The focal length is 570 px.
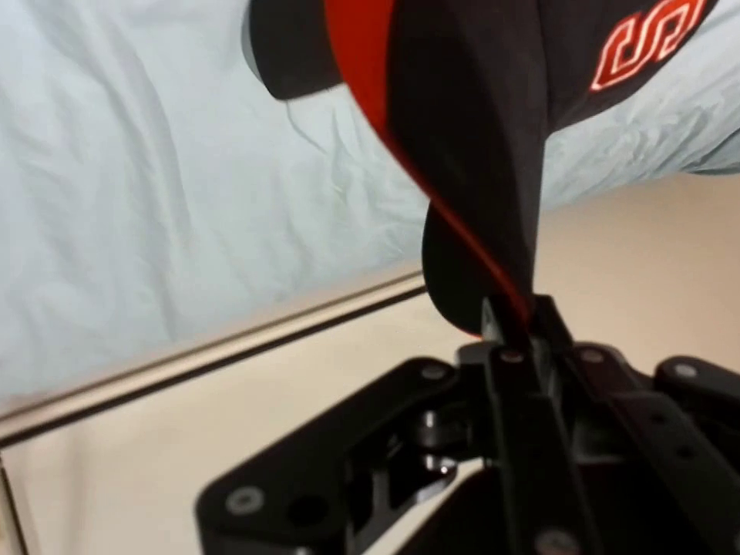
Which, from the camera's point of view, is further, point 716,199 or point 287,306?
point 716,199

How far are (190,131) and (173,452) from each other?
108.6 cm

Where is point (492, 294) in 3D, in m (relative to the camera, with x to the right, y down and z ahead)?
(0.036, 0.005, 0.163)

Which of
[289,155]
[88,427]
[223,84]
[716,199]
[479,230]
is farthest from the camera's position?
[716,199]

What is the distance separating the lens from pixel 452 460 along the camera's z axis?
0.406 ft

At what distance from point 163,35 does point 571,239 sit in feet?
5.043

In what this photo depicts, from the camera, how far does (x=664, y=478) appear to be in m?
0.080

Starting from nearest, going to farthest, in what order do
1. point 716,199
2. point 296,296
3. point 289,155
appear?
point 289,155, point 296,296, point 716,199

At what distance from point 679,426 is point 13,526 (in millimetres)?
1476

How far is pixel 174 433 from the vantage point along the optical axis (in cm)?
136.8

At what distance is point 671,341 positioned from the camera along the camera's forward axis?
5.422 feet

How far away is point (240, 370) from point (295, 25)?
1.173 meters

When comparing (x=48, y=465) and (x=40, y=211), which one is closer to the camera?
(x=40, y=211)

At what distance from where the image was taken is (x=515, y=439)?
90mm

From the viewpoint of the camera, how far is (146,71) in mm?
377

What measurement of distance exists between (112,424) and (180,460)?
0.172m

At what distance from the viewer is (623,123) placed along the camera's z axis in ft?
2.945

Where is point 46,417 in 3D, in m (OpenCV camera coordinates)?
(-0.689, 0.301, 1.281)

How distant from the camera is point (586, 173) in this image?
1.086 metres

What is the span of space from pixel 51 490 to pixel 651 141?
1.451 metres

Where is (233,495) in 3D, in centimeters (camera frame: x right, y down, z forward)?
(-2.0, 3.3, 8.8)

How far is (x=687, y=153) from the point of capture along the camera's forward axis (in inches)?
51.82

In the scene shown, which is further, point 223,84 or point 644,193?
point 644,193
